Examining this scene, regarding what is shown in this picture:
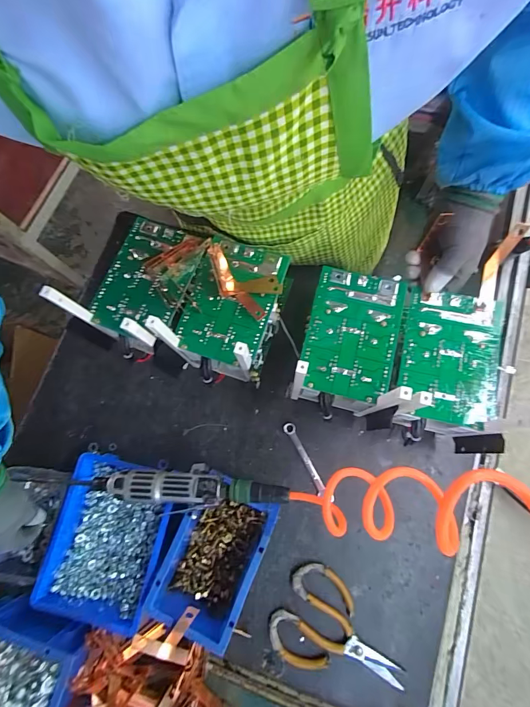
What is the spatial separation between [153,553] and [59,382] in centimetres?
31.4

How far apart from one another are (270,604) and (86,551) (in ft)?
0.890

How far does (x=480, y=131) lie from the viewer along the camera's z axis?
0.364 meters

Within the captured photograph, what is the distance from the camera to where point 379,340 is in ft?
1.440

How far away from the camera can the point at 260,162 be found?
0.228 m

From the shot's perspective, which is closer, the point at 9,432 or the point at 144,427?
the point at 9,432

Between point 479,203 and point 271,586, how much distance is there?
0.565 metres

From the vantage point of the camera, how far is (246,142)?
215mm

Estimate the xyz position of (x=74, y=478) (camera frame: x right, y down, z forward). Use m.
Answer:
(-0.262, 0.171, 0.477)

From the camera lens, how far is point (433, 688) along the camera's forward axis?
459 millimetres

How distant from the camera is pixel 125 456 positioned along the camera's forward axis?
54.7 centimetres

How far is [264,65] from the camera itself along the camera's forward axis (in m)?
0.177

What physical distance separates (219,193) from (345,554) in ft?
1.626

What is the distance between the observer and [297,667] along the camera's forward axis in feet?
1.511

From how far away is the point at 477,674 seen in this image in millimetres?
461

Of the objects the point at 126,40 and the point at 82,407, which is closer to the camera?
the point at 126,40

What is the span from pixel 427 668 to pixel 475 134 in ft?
2.163

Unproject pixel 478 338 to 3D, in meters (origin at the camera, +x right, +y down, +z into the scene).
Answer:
(0.268, -0.019, 0.437)

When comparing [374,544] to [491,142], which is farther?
[374,544]

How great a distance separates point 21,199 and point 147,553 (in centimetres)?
97.5

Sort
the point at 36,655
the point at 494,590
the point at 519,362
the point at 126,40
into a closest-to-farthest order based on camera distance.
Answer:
the point at 126,40, the point at 36,655, the point at 494,590, the point at 519,362

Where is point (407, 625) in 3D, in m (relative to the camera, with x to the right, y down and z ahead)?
(0.195, 0.371, 0.473)

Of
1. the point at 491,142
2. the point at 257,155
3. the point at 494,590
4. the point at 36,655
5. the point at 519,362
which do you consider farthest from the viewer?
the point at 519,362
